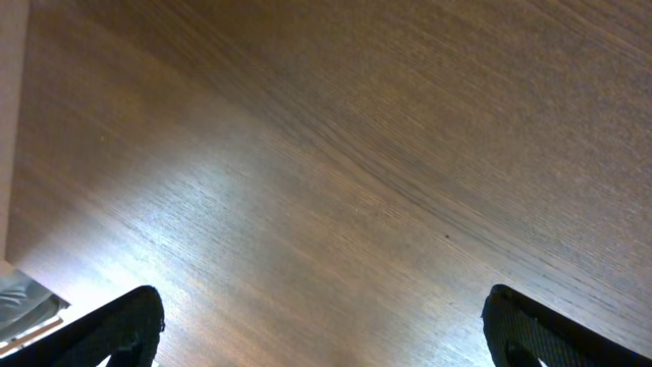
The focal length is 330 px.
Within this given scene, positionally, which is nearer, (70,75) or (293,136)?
(293,136)

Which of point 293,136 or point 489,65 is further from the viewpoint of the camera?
point 293,136

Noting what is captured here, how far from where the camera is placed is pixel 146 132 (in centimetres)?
33.8

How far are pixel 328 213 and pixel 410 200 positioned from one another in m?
0.076

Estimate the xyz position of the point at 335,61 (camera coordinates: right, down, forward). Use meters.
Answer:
(0.007, -0.100, 0.269)

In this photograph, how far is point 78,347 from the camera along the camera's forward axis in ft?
0.211

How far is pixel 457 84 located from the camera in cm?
25.1

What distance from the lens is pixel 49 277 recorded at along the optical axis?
454 mm

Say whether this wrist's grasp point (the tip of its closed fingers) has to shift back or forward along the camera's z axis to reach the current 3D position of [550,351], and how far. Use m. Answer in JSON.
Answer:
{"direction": "back", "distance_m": 0.027}

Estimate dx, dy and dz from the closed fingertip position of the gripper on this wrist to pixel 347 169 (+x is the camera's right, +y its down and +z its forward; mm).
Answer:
(19, -47, 198)

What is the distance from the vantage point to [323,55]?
0.270 metres

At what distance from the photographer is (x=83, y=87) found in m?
0.341

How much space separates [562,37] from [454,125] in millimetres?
90

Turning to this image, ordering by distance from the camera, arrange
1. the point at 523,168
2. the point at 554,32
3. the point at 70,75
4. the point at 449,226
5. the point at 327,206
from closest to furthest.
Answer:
the point at 554,32 → the point at 523,168 → the point at 449,226 → the point at 327,206 → the point at 70,75

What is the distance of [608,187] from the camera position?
0.246m

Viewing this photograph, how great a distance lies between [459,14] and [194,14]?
22.0cm

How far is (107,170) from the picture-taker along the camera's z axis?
36.7 centimetres

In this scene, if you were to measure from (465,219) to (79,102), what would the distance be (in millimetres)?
403

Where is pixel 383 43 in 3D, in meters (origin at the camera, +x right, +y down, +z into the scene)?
(0.044, -0.109, 0.256)

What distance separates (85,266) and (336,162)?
372 mm

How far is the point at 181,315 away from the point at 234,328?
0.239ft

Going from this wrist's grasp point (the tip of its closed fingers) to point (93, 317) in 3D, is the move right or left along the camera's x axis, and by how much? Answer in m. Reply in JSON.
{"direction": "left", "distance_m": 0.050}

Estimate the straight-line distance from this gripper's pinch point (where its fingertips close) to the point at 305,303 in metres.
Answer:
0.273

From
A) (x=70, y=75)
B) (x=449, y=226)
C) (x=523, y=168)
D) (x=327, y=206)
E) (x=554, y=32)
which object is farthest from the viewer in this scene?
(x=70, y=75)

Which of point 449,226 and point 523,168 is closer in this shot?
point 523,168

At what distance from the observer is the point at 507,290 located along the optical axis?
0.087 m

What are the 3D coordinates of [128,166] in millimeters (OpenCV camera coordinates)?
(-216, -19, 357)
